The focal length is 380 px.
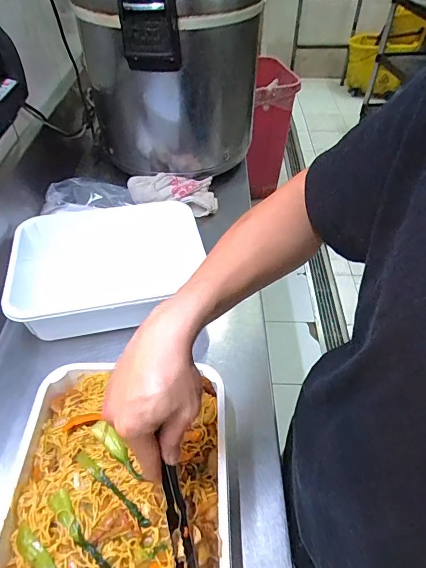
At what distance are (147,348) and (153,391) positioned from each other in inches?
1.38

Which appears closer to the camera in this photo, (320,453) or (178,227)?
(320,453)

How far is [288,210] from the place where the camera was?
0.380m

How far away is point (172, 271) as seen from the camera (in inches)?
30.68

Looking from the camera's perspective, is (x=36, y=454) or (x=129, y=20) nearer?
(x=36, y=454)

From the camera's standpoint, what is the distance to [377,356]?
0.872 ft

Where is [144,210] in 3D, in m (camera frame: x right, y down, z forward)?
(-0.126, -0.135, 0.709)

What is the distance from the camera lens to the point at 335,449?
0.318 metres

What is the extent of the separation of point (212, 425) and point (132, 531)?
0.453 ft

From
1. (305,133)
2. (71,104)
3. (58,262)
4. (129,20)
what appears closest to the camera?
(129,20)

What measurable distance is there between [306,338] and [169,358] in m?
1.387

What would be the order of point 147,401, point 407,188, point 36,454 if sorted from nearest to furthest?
point 407,188
point 147,401
point 36,454

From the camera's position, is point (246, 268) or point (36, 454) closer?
point (246, 268)

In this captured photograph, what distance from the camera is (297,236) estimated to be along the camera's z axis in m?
0.382

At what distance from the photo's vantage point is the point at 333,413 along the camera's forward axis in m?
0.328

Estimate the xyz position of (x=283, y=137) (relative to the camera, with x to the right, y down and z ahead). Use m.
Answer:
(0.343, -0.706, 1.862)

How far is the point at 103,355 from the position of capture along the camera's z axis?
0.583 meters

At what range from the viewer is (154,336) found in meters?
0.315

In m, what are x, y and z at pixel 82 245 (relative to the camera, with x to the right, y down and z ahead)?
(-0.243, -0.072, 0.713)

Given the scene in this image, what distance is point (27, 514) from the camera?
15.67 inches

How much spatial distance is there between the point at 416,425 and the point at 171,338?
0.182 m

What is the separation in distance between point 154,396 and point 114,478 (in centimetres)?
18.4

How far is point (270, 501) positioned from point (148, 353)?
10.67 inches
